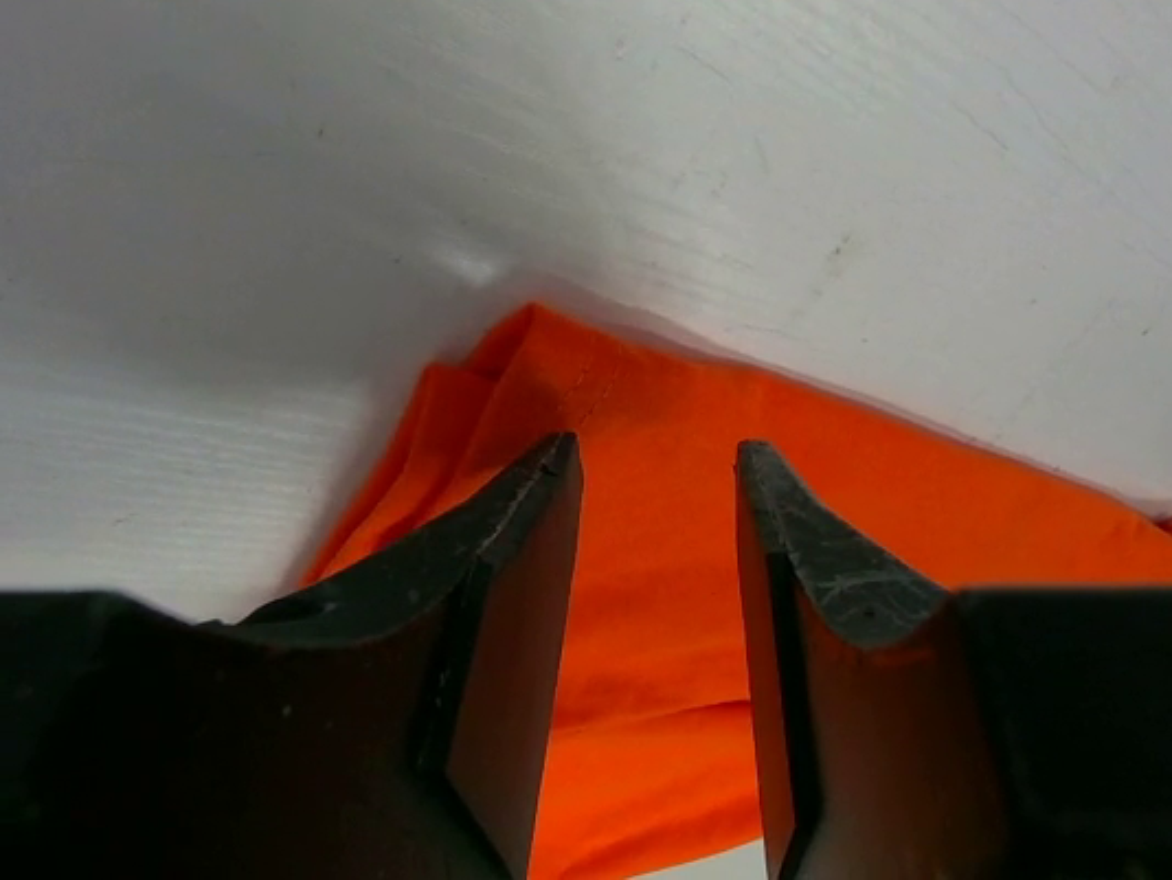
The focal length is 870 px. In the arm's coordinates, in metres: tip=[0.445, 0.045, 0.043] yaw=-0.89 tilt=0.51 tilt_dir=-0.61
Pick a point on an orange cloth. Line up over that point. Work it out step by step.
Orange cloth: at (650, 771)
Spot straight below the gripper: (606, 385)
Offset right in the picture ~ 0.004 m
Offset up in the picture ~ -0.196 m
Picture right, in the arm's axes = (cos(yaw), sin(yaw)) = (cos(-0.89), sin(-0.89)) = (0.629, -0.777)
Picture up, in the arm's axes = (-sin(yaw), cos(yaw)) = (0.777, 0.629)
Move = offset right * picture right + offset up * picture up = 0.004 * (0.629, -0.777) + (-0.196) * (0.777, 0.629) = (-0.150, -0.126) m
Target = tip + move = (0.445, 0.045) + (-0.150, -0.126) = (0.295, -0.081) m
Length of the move = sqrt((-0.150)**2 + (-0.126)**2) = 0.196 m
Already lined up (within 0.02 m)? 0.196 >= 0.02, so no
